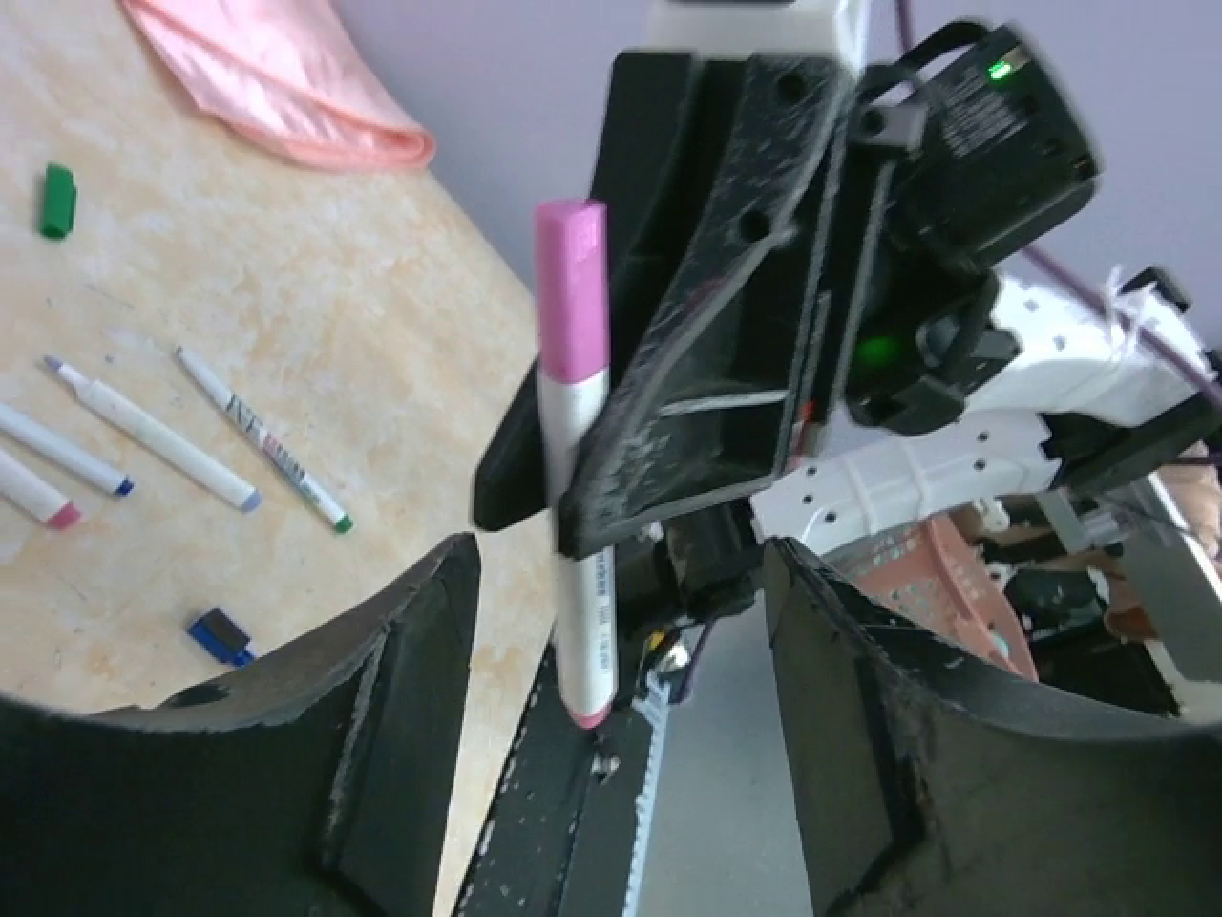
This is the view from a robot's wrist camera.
(1) How long is it, the magenta cap at (x=569, y=228)? In centimetres, please.
Solution: 3.1
(2) Edge to edge, how wide is the magenta cap at (x=569, y=228)? In centimetres, please.
Solution: 1.2
